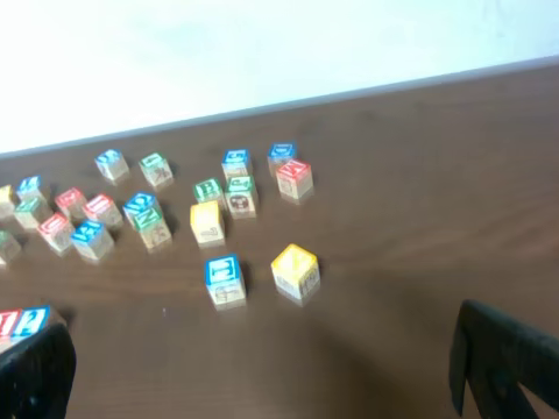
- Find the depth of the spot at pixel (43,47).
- 53.6 centimetres
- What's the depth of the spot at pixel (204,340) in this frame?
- 32.0 centimetres
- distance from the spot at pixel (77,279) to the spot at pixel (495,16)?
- 63.0 centimetres
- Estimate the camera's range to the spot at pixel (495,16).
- 53.2 centimetres
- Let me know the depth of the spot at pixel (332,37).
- 54.3 centimetres
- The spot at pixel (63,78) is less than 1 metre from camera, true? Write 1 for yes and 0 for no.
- 1
